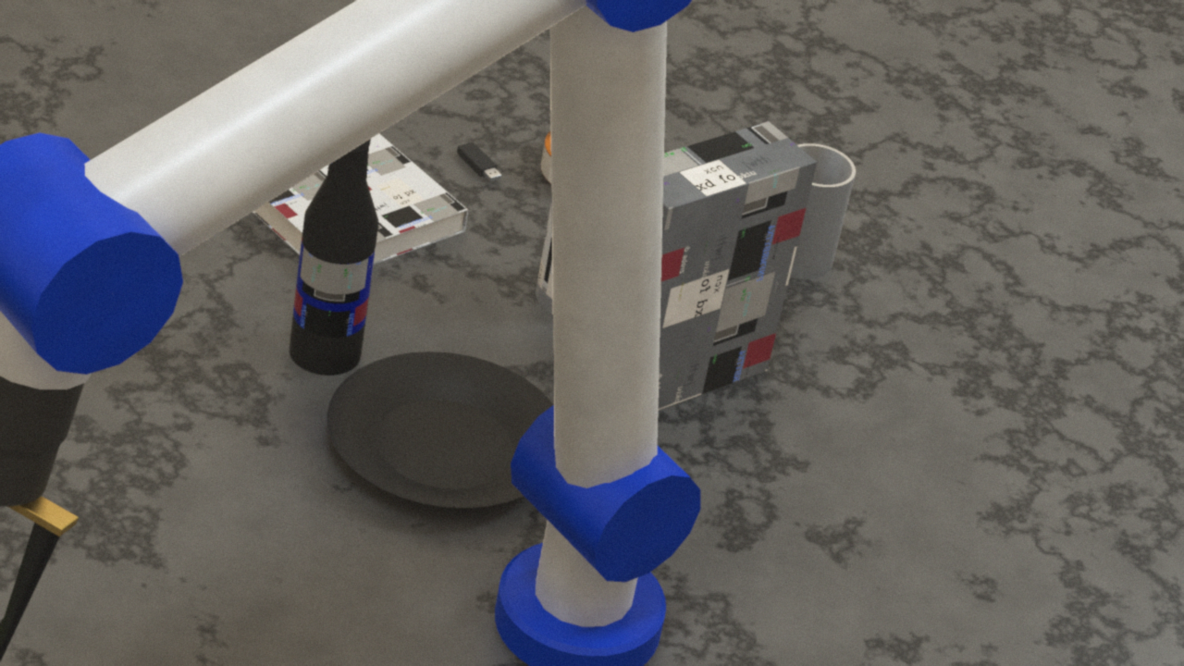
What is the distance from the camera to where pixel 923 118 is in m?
2.92

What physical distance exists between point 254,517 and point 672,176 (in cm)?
42.5

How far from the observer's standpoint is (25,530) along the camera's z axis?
2276mm

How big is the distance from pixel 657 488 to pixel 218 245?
1.996ft

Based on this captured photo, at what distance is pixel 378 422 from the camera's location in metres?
2.43

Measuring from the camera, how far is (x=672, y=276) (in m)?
2.41

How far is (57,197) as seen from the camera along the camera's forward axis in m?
1.69

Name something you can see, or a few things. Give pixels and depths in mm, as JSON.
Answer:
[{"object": "plug", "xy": [478, 161], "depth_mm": 2736}, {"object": "box", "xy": [727, 255], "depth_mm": 2437}]

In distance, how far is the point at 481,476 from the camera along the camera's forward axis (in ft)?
7.87

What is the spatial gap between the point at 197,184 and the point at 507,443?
2.486 feet

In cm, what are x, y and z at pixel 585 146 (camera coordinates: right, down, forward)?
(-0.4, -11.9, 192.7)

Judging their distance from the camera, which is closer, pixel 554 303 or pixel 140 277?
pixel 140 277

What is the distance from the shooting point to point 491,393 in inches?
97.35

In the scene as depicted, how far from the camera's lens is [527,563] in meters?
2.28

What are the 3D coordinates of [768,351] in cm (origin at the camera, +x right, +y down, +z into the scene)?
(15.0, 1.5, 255.4)

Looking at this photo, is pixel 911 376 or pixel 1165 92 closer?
pixel 911 376

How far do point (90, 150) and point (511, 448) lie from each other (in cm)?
51.8

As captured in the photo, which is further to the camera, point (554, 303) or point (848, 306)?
point (848, 306)
